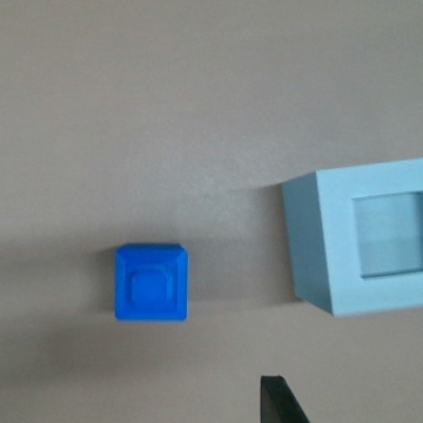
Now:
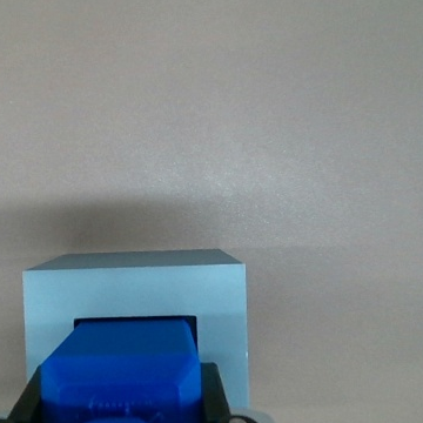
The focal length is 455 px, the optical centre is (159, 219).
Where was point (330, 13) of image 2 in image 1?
out of view
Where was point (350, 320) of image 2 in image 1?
out of view
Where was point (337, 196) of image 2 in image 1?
out of view
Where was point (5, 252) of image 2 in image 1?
[236, 185]
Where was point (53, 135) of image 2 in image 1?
[265, 97]
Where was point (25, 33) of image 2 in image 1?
[238, 23]
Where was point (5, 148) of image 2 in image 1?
[230, 108]
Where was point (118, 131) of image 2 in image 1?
[312, 90]
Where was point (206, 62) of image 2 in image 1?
[372, 37]
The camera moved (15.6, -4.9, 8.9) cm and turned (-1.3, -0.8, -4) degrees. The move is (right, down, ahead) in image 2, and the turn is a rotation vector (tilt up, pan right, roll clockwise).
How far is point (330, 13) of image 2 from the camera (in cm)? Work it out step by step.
Same point in image 1: out of view, so can't triangulate
Depth by eye ≈ 25.9 cm
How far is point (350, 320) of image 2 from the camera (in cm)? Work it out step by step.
Same point in image 1: out of view, so can't triangulate
Depth by eye ≈ 26.0 cm
